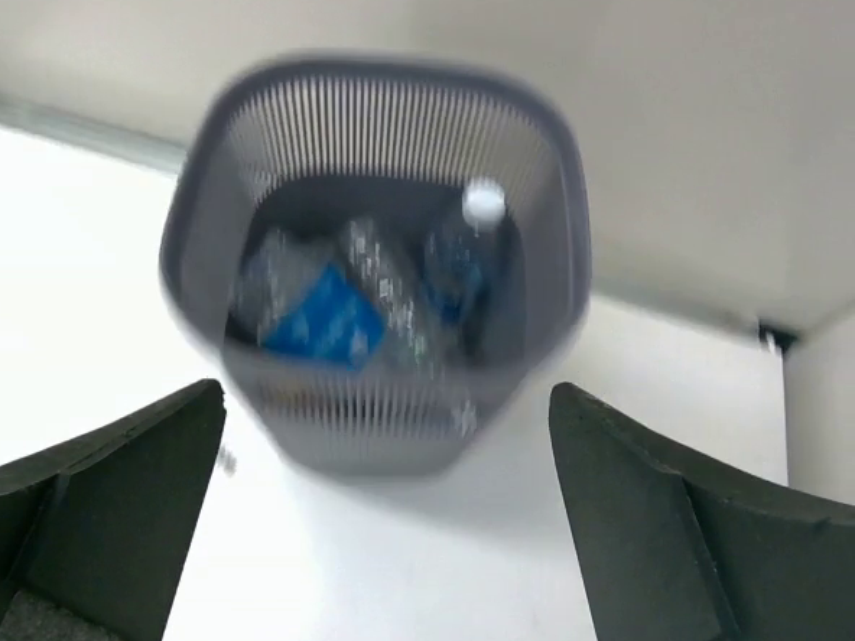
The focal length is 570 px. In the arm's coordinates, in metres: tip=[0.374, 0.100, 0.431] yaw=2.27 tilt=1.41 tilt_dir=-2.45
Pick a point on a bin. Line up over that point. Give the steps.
Bin: at (314, 143)
Where the gripper would land: (370, 581)
Error right in the picture: about -0.056 m
Error up in the picture: about 0.272 m
Picture right, in the arm's axes = (cos(yaw), sin(yaw)) = (cos(2.27), sin(2.27)) = (-0.644, 0.765)
Picture up, in the arm's axes = (-sin(yaw), cos(yaw)) = (-0.765, -0.644)
Move = error right * picture right + error up * picture up = -0.056 * (-0.644, 0.765) + 0.272 * (-0.765, -0.644) = (-0.172, -0.218) m
Goal = tip + move = (0.374, 0.100) + (-0.172, -0.218) = (0.202, -0.118) m
Distance to move = sqrt((-0.172)^2 + (-0.218)^2) = 0.278 m
Lined up before moving (within 0.02 m)? 0.278 >= 0.02, so no
